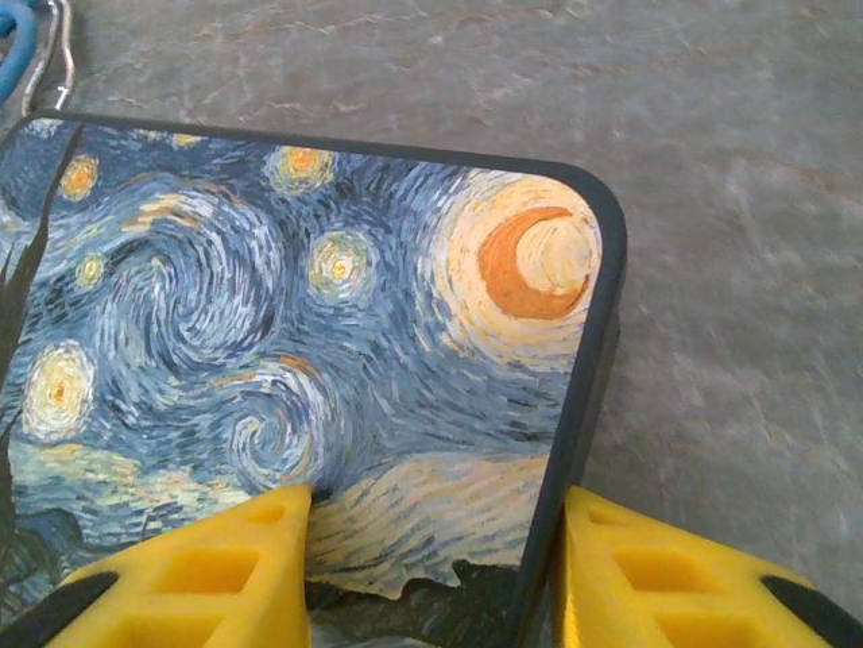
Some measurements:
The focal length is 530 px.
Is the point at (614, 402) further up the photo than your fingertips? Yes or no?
yes
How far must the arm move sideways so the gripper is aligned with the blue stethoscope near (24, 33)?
left: 206 mm
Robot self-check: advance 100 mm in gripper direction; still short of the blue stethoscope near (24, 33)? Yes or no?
yes
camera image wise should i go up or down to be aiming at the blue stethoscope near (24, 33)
up
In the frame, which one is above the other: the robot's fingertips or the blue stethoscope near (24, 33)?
the blue stethoscope near (24, 33)
